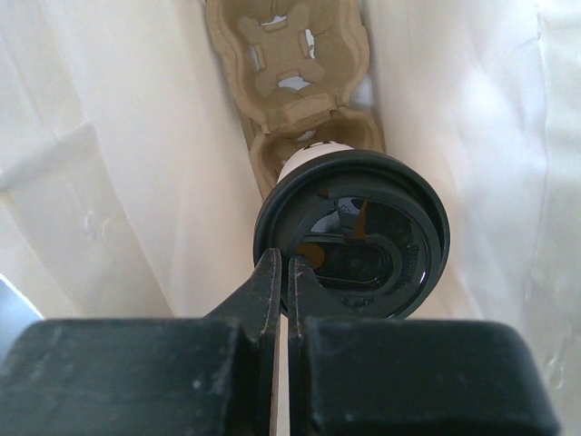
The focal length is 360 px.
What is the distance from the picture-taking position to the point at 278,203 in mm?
148

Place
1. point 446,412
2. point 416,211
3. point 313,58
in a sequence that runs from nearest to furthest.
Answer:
point 446,412 → point 416,211 → point 313,58

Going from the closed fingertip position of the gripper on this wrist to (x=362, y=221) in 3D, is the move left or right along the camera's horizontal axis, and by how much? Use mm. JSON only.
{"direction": "right", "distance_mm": 31}

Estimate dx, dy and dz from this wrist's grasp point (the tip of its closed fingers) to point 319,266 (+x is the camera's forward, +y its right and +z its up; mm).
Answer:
(1, 14, -3)

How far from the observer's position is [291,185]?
0.146 m

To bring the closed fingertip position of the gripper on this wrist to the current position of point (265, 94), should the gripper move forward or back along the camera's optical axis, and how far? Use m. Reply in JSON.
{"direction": "forward", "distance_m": 0.122}

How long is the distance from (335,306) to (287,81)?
0.759 ft

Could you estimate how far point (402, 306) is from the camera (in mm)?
155

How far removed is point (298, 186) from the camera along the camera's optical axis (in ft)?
0.482

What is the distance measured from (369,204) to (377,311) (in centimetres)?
4.8

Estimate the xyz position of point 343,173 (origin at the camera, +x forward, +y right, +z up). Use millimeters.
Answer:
(146, 21, 18)

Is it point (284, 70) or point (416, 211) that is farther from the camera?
point (284, 70)

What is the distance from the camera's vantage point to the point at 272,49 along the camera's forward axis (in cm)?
27.1

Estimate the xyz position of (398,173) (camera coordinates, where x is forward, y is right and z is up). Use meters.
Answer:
(0.146, 0.044, 0.018)

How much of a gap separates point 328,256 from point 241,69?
15.5 cm

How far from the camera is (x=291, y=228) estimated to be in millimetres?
142

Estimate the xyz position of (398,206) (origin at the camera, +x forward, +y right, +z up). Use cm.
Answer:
(14.0, 4.2, 0.4)

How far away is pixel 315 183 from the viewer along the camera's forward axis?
145mm

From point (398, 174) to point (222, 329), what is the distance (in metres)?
0.126

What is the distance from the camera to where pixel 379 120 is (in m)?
0.279

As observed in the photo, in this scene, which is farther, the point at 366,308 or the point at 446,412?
the point at 366,308

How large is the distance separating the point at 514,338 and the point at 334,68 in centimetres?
26.4

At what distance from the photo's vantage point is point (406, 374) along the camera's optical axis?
0.103 feet

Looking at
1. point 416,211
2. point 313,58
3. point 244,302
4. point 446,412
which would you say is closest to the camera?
point 446,412

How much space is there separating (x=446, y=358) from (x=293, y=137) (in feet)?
0.822

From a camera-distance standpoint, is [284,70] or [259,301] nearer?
[259,301]

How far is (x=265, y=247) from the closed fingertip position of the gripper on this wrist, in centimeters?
1.0
